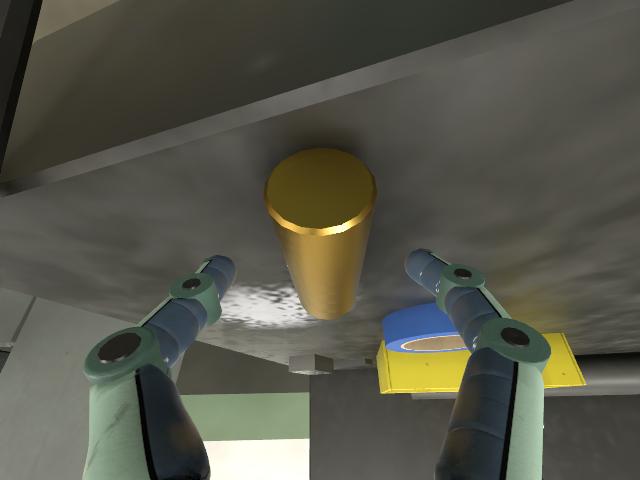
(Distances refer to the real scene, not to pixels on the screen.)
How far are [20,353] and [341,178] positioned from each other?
1403mm

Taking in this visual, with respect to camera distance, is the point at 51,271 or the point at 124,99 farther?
the point at 51,271

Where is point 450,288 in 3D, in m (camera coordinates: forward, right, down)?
(0.073, 0.034, 0.013)

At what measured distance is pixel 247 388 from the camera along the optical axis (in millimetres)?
2134

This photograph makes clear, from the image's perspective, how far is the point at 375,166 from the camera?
0.326ft

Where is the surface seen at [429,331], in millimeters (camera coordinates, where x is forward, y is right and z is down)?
(231, 91, 76)

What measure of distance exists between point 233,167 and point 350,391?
71.2 cm

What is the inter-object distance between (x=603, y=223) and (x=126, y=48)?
0.257 metres

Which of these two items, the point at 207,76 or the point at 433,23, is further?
the point at 207,76

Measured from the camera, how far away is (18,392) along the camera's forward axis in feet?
2.912

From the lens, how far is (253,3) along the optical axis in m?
0.122

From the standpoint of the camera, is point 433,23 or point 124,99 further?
point 124,99

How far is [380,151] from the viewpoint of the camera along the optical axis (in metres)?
0.093

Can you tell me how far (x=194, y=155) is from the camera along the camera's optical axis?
0.306 ft

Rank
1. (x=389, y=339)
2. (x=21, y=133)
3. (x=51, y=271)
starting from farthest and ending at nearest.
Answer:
(x=389, y=339)
(x=51, y=271)
(x=21, y=133)

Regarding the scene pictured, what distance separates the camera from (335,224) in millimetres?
74

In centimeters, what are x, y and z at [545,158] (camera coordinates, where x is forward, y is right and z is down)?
(9.7, 7.9, -2.9)

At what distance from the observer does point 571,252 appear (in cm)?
16.1

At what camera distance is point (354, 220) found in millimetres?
75

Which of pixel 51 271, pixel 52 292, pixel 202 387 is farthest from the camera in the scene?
pixel 202 387

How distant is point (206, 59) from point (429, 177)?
9.7 centimetres

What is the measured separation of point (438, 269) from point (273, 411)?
2.382 meters

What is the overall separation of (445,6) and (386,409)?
73.5cm
